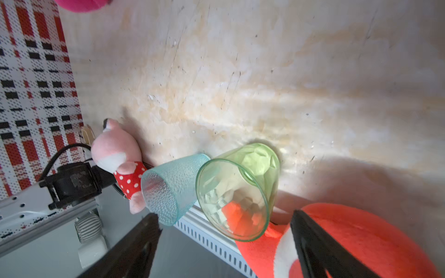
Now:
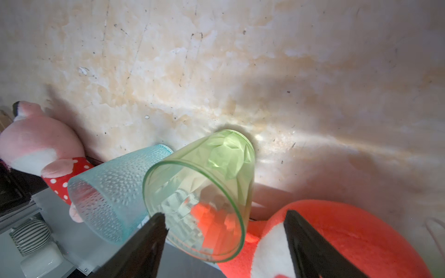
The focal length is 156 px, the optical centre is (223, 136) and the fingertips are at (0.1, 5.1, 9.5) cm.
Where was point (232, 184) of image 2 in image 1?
[259, 179]
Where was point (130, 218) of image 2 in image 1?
[182, 204]
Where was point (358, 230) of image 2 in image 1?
[363, 224]
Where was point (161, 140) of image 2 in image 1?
[202, 150]
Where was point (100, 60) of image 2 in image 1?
[164, 90]
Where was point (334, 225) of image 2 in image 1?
[343, 218]
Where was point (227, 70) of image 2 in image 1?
[258, 97]
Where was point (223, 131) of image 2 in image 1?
[253, 143]
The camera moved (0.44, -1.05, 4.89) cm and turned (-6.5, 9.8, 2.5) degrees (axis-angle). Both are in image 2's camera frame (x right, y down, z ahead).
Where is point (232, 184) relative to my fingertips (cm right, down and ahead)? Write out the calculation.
Match in image 1: (259, 179)
Lens distortion: small
Corrected for the turn = (259, 179) rotated by (6.5, -9.8, -2.5) degrees = (233, 159)
Disparity in y = 159 - 184 = -25 px
Pixels from centre = 159 - 136 = 23 px
Depth = (focal length * move down - pixels from centre * move ahead) / disparity = (156 * (-1.05) - 23 * 4.89) / (-25) = (-163.8 - 112.47) / (-25) = -276.27 / (-25) = 11.1 cm
Right of the camera: about 0.6 cm
Down from the camera: about 3.1 cm
Offset = (right, down, depth) - fingertips = (0.6, 3.1, 11.1) - (0.1, 5.1, 9.5) = (0.5, -2.0, 1.6) cm
Between the fingers? no
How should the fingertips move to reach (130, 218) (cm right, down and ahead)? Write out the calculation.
Match in image 1: (182, 204)
Lens distortion: small
Corrected for the turn = (182, 204) rotated by (6.5, -9.8, -2.5) degrees = (157, 189)
Disparity in y = 189 - 218 = -29 px
Pixels from centre = 189 - 136 = 53 px
Depth = (focal length * move down - pixels from centre * move ahead) / disparity = (156 * (-1.05) - 53 * 4.89) / (-29) = (-163.8 - 259.17) / (-29) = -422.97 / (-29) = 14.6 cm
Right of the camera: about -8.8 cm
Down from the camera: about 7.1 cm
Offset = (right, down, depth) - fingertips = (-8.8, 7.1, 14.6) - (0.1, 5.1, 9.5) = (-8.9, 2.0, 5.1) cm
Between the fingers? no
